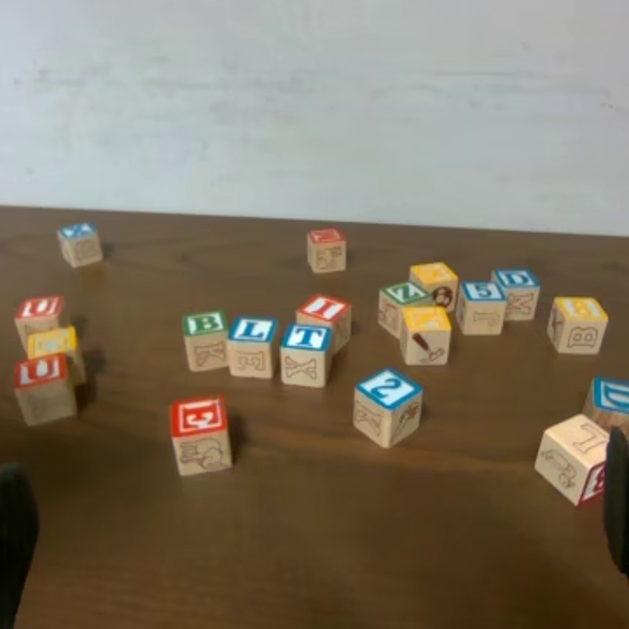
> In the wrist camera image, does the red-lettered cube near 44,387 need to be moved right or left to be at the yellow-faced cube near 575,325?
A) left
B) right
B)
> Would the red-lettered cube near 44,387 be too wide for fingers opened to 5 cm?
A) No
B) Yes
A)
